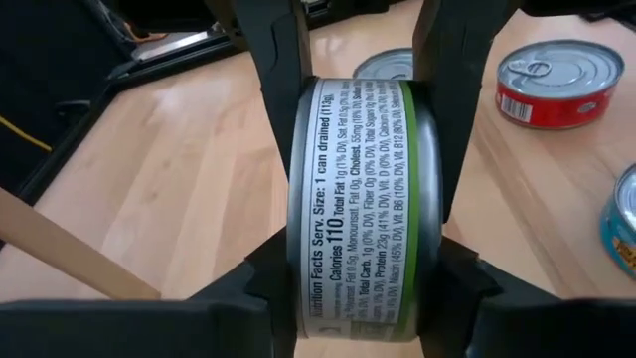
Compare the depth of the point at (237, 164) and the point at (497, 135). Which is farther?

The point at (237, 164)

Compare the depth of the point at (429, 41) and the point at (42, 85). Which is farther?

The point at (42, 85)

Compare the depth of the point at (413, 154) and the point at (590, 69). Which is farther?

The point at (590, 69)

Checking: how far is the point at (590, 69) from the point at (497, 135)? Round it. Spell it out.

Eight centimetres

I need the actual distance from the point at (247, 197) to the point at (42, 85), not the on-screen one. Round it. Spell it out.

One hundred fifty-four centimetres

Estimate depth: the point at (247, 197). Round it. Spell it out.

Thirty-two centimetres

